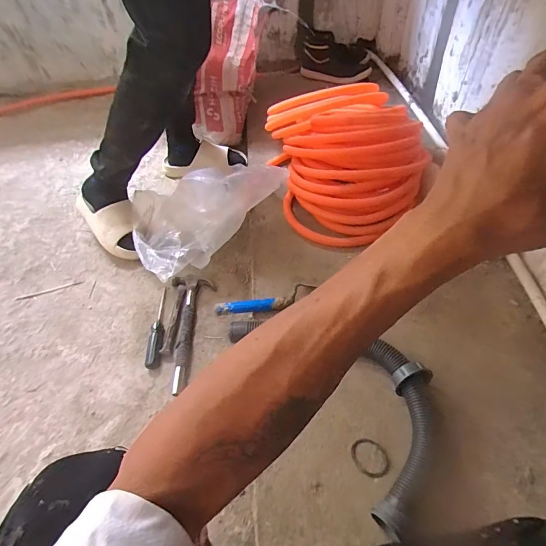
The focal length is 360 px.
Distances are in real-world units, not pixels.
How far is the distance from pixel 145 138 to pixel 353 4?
1.100 metres

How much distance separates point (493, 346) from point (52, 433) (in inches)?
33.83

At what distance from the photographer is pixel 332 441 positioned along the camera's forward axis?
60.0cm

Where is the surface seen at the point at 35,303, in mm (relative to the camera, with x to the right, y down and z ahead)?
(-602, 78, 906)

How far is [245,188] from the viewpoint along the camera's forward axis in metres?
0.927

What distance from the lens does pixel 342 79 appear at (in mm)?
1414

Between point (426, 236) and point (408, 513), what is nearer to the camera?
point (426, 236)

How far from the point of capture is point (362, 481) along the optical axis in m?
0.563

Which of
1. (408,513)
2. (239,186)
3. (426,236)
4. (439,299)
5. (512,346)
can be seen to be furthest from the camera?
(239,186)

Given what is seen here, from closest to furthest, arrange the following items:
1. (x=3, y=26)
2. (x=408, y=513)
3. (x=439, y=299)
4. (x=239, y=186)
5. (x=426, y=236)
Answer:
1. (x=426, y=236)
2. (x=408, y=513)
3. (x=439, y=299)
4. (x=239, y=186)
5. (x=3, y=26)

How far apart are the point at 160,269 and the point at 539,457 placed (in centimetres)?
78.0

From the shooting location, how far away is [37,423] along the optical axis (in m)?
0.698

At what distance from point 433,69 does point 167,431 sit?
1.368 meters

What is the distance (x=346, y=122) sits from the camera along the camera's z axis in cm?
88.7

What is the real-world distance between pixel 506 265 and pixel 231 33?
1.029 m

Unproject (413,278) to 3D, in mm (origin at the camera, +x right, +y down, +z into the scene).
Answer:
(72, 3, 184)

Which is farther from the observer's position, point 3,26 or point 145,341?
point 3,26

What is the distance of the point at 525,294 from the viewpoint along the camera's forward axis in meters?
0.736

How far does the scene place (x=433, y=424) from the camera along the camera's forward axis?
1.954 feet

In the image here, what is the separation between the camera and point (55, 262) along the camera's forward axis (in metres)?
0.974

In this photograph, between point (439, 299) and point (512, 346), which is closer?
point (512, 346)

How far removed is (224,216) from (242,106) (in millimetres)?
562

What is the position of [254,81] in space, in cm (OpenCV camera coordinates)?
(-6.5, -67.5, 125.6)
